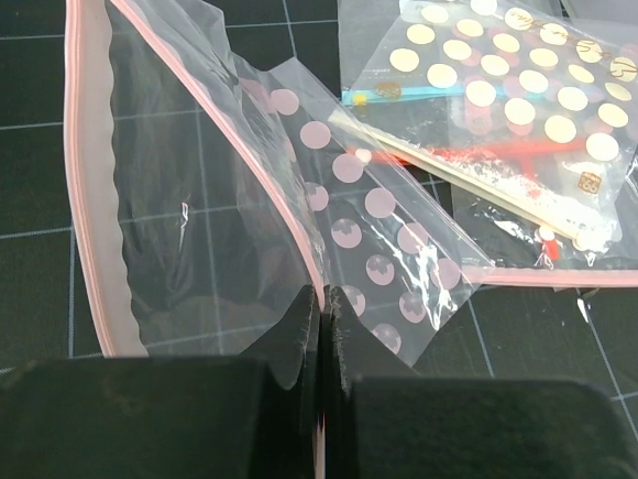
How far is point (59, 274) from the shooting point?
1.123 feet

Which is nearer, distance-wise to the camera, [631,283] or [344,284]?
[344,284]

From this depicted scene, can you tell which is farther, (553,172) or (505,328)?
(553,172)

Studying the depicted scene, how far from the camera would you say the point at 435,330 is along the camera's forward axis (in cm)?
34.9

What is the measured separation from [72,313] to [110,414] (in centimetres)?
34.8

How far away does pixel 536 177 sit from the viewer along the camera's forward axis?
0.39 m

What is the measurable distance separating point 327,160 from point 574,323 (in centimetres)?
25.9

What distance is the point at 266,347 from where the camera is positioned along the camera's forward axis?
9.1cm

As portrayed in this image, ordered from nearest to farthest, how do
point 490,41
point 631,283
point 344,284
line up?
1. point 344,284
2. point 631,283
3. point 490,41

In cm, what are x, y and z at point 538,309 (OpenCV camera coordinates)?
(18.9, 6.1, 36.3)

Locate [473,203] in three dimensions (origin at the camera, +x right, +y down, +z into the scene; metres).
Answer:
(0.144, -0.034, 0.397)

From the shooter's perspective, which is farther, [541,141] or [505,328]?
[541,141]

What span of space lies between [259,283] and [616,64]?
0.44 meters

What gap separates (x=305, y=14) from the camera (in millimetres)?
477

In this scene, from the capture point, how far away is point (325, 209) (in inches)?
14.84

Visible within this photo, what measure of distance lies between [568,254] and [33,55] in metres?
0.54

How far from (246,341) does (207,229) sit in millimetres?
99

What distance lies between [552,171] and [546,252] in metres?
0.08

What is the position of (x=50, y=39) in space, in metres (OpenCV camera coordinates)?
(-0.266, -0.198, 0.433)

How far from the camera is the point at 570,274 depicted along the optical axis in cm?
37.5

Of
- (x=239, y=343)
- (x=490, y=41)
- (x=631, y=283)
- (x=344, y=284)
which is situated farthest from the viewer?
(x=490, y=41)

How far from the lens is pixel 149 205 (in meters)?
0.36

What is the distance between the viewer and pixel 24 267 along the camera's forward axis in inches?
13.47
